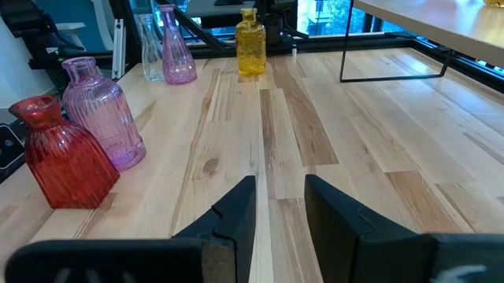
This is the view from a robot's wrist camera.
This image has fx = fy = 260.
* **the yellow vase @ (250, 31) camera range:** 20.0 in.
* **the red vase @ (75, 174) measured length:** 4.6 in.
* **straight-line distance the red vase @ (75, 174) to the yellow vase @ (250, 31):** 15.7 in.
